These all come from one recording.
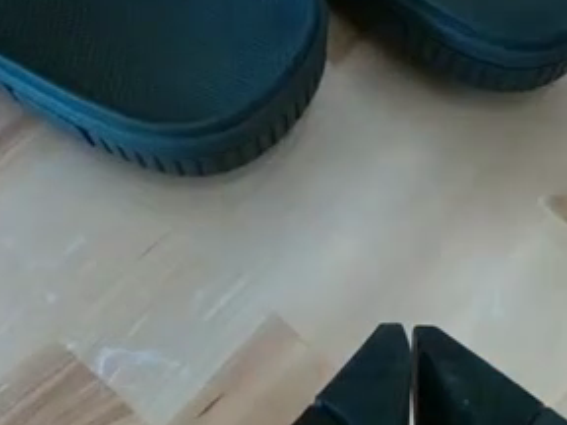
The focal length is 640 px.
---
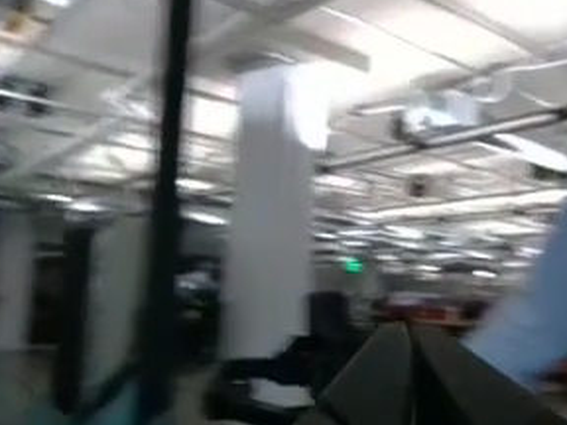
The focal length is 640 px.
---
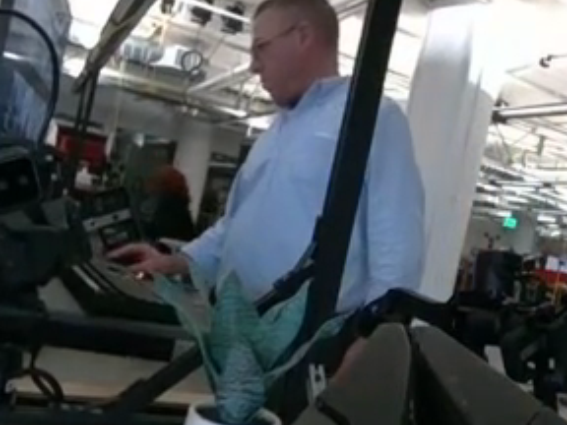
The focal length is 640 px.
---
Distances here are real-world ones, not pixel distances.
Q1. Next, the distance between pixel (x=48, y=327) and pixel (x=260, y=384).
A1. 27.5 centimetres

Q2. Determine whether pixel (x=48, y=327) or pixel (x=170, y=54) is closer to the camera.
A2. Pixel (x=48, y=327)

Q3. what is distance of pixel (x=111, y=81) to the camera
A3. 491.0 centimetres

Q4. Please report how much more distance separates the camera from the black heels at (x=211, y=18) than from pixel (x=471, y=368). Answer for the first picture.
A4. 11.5 centimetres

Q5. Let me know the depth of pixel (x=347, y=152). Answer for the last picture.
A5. 71.6 centimetres

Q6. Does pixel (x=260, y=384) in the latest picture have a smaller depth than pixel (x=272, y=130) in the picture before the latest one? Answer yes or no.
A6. Yes

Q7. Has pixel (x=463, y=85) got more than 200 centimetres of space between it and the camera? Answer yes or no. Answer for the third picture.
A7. Yes

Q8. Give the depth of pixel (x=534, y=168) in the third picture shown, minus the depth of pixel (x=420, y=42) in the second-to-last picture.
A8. 91.5 centimetres

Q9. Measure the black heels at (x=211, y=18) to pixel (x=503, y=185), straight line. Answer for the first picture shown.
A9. 11.2 centimetres

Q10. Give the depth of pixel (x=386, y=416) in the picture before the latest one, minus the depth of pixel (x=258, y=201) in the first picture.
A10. -14.2 centimetres

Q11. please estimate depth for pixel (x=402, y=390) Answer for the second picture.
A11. 7.7 centimetres

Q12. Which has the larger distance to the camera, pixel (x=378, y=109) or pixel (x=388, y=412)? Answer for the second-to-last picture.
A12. Pixel (x=378, y=109)

